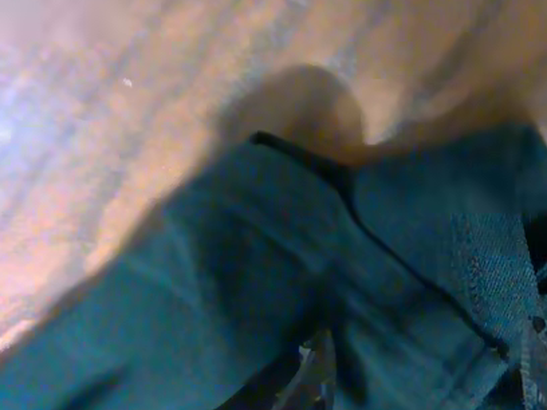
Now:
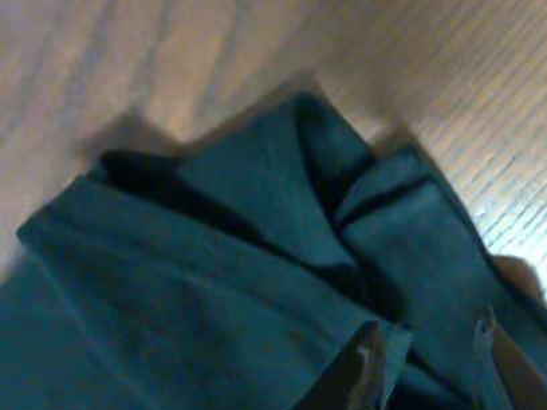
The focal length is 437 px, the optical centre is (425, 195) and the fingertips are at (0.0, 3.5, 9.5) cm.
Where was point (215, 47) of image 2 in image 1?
[441, 50]
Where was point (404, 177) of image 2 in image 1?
out of view
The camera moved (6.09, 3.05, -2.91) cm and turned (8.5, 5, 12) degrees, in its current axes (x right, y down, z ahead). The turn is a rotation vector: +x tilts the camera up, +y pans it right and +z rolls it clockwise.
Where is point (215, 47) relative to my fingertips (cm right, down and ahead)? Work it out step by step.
In image 1: (441, 50)
Lens distortion: small
Corrected for the turn = (441, 50) rotated by (-8.5, -5, -12) degrees = (380, 122)
Shift in x = 380 − 215 = 165 px
Pixels from centre = 380 − 425 = -45 px
Depth = (focal length × move right − pixels from centre × move ahead) / shift = (437 × 6.09 − (-45) × (-2.91)) / 165 = (2661.33 − 130.95) / 165 = 2530.38 / 165 = 15.3 cm
Right of the camera = (x − centre x) × depth / focal length = (215 − 425) × 15.3 / 437 = -7.4 cm
Down from the camera = (y − centre y) × depth / focal length = (47 − 195) × 15.3 / 437 = -5.2 cm
From the fingertips = (right, down, depth) − fingertips = (-7.4, -5.2, 15.3) − (0.0, 3.5, 9.5) = (-7.4, -8.7, 5.8) cm
Between the fingers? no
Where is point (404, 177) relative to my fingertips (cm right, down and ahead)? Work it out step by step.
In image 1: out of view, so can't triangulate
Estimated depth ≈ 15.5 cm
Right of the camera = (x − centre x) × depth / focal length = (404 − 425) × 15.5 / 437 = -0.7 cm
Down from the camera = (y − centre y) × depth / focal length = (177 − 195) × 15.5 / 437 = -0.6 cm
From the fingertips = (right, down, depth) − fingertips = (-0.7, -0.6, 15.5) − (0.0, 3.5, 9.5) = (-0.7, -4.1, 6.0) cm
Between the fingers? no
